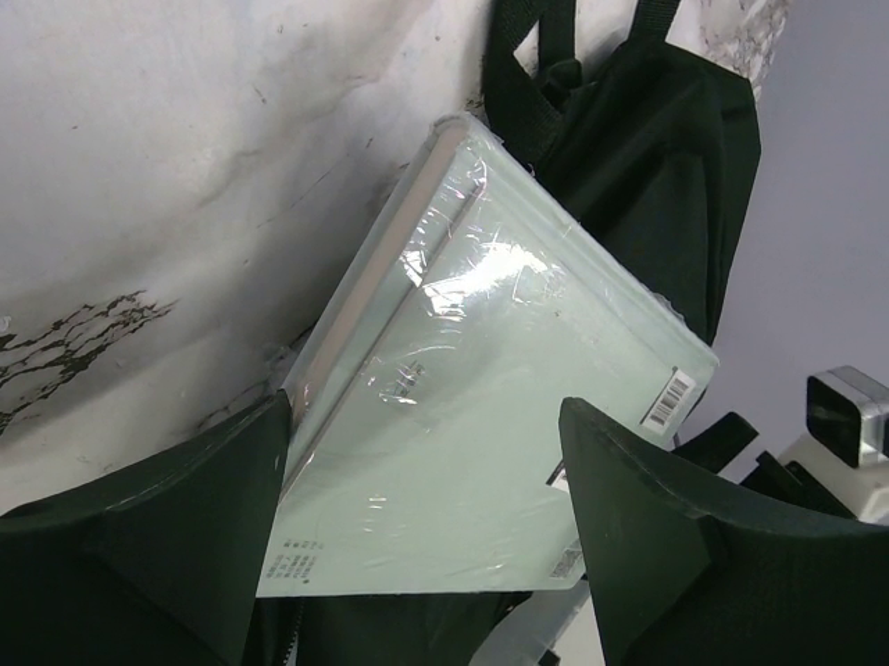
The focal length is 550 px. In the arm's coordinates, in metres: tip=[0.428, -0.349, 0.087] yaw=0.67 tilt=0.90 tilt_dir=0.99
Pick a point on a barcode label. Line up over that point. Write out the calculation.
Barcode label: pixel (674, 396)
Where the gripper would land: (387, 386)
Offset right in the picture: about 0.131 m
Offset up in the picture: about -0.064 m
Picture right, in the arm's axes = (cos(yaw), sin(yaw)) = (cos(0.67), sin(0.67)) = (0.784, 0.621)
Picture up, in the arm's axes = (-sin(yaw), cos(yaw)) = (-0.621, 0.784)
Move = offset right * picture right + offset up * picture up = 0.131 * (0.784, 0.621) + (-0.064) * (-0.621, 0.784) = (0.142, 0.031) m
Target = tip + move = (0.428, -0.349) + (0.142, 0.031) = (0.570, -0.318) m
Length of the move = sqrt(0.142^2 + 0.031^2) = 0.145 m
Already lined up (within 0.02 m)? 0.145 >= 0.02, so no
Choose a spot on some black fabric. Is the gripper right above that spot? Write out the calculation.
Black fabric: pixel (643, 146)
Where the gripper would land: (387, 386)
Offset right in the picture: about 0.160 m
Offset up in the picture: about 0.033 m
Picture right, in the arm's axes = (cos(yaw), sin(yaw)) = (cos(0.67), sin(0.67)) = (0.784, 0.621)
Picture up, in the arm's axes = (-sin(yaw), cos(yaw)) = (-0.621, 0.784)
Move = offset right * picture right + offset up * picture up = 0.160 * (0.784, 0.621) + 0.033 * (-0.621, 0.784) = (0.105, 0.125) m
Target = tip + move = (0.428, -0.349) + (0.105, 0.125) = (0.533, -0.224) m
Length of the move = sqrt(0.105^2 + 0.125^2) = 0.163 m
Lined up (within 0.02 m)? 0.163 >= 0.02, so no
